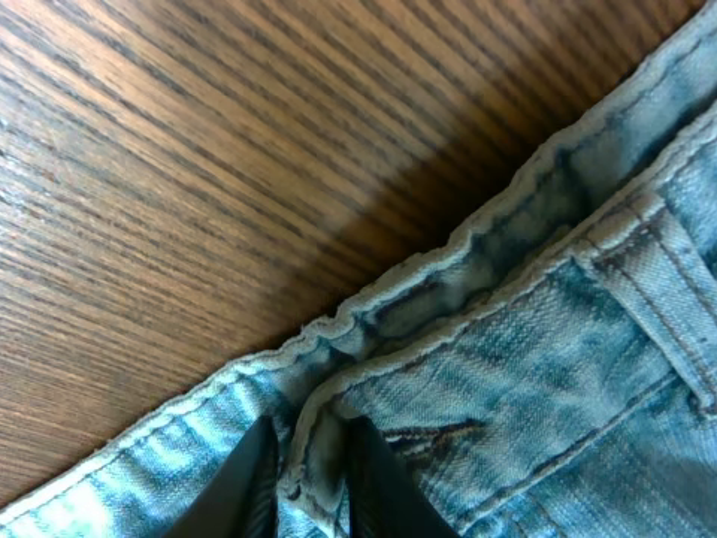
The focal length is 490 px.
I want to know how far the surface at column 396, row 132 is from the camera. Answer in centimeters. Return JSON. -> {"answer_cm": 7.4}
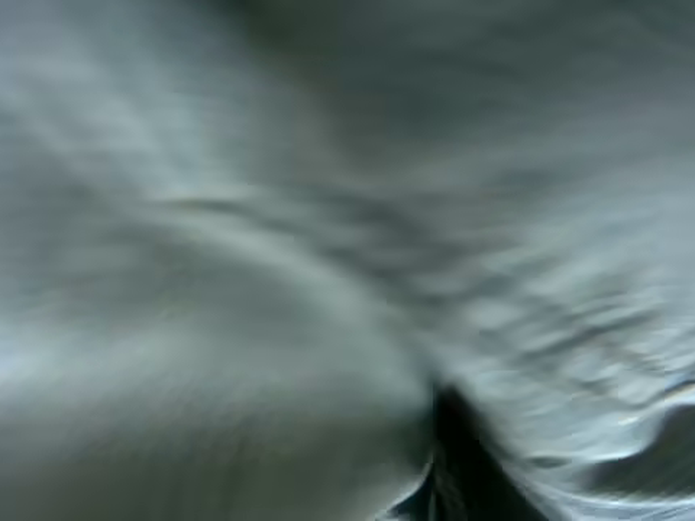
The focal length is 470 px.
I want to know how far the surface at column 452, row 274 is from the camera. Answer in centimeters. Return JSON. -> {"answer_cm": 10.0}
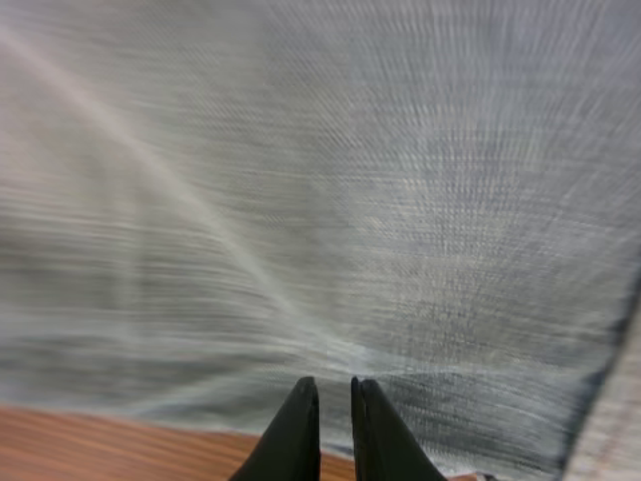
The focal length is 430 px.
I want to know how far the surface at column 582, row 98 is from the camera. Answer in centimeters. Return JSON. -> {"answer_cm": 7.7}
